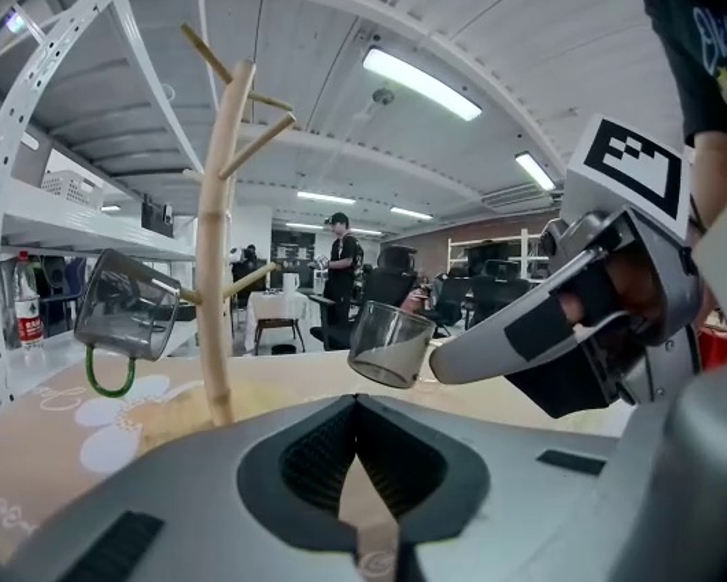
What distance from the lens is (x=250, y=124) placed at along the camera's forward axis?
2.038 metres

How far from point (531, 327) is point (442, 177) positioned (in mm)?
4241

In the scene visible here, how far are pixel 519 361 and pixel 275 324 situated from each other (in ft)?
7.513

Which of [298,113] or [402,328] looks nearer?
[402,328]

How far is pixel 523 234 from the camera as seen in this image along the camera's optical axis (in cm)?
353.0

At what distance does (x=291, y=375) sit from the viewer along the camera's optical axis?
10.46 inches

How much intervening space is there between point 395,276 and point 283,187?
3873 millimetres

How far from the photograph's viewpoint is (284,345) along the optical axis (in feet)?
5.652

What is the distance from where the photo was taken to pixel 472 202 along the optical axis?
13.747ft

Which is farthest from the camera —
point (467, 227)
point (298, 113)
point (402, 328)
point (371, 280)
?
point (467, 227)

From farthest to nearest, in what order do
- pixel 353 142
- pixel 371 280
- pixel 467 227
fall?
pixel 467 227 > pixel 353 142 > pixel 371 280

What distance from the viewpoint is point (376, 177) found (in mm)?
3685

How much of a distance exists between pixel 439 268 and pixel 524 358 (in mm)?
5134

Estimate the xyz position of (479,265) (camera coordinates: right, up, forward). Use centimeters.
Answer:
(249.7, 54.9, 417.4)

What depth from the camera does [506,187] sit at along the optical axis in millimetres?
3491

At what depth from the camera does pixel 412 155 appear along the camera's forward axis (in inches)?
116.85

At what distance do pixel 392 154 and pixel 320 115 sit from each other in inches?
52.26

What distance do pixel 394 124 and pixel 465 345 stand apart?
307.3 cm

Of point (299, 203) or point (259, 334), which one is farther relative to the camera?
point (299, 203)

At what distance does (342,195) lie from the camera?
14.366 feet

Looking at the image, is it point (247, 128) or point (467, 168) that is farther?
point (467, 168)

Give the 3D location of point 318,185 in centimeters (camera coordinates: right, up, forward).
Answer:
(-91.4, 221.2, 402.6)

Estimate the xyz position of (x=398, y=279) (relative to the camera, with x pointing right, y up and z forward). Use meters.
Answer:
(0.224, 0.075, 1.316)
